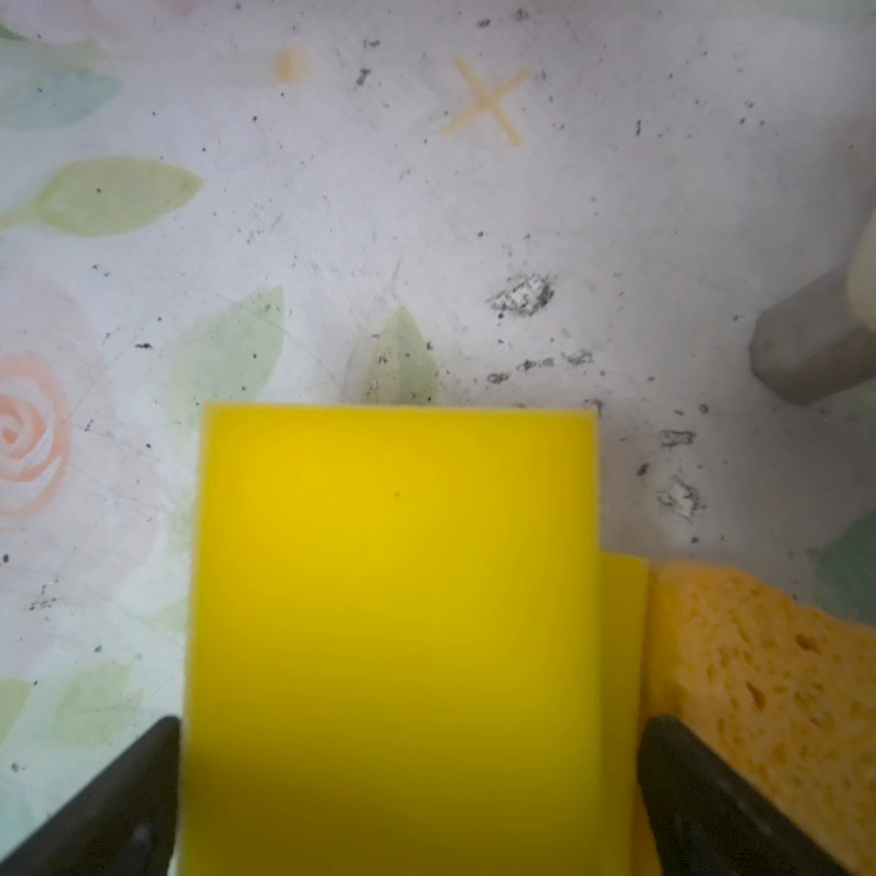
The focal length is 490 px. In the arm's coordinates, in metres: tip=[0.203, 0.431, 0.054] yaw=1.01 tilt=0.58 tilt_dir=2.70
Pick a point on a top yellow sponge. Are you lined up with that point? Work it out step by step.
Top yellow sponge: pixel (392, 698)
Going straight down, the gripper lands at: (409, 745)
Error right in the picture ≈ -0.002 m
Error up in the picture ≈ 0.013 m
Picture right, in the arm's axes = (cos(yaw), sin(yaw)) = (cos(1.01), sin(1.01)) = (0.532, 0.847)
Picture up, in the arm's axes = (-sin(yaw), cos(yaw)) = (-0.847, 0.532)
Move = error right × picture right + error up × picture up = -0.002 × (0.532, 0.847) + 0.013 × (-0.847, 0.532) = (-0.012, 0.005) m
Goal = tip + move = (0.203, 0.431) + (-0.012, 0.005) = (0.191, 0.436) m
Distance to move = √((-0.012)² + 0.005²) = 0.013 m
Lined up (within 0.02 m)? 0.013 < 0.02, so yes
